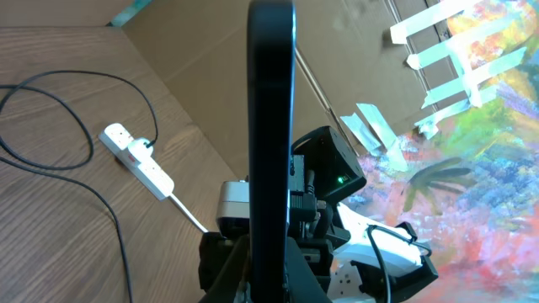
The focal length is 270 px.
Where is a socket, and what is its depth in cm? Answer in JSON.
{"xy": [116, 138], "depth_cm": 59.8}
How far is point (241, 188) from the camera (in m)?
0.165
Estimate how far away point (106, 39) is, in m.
0.781
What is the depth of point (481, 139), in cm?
99.1
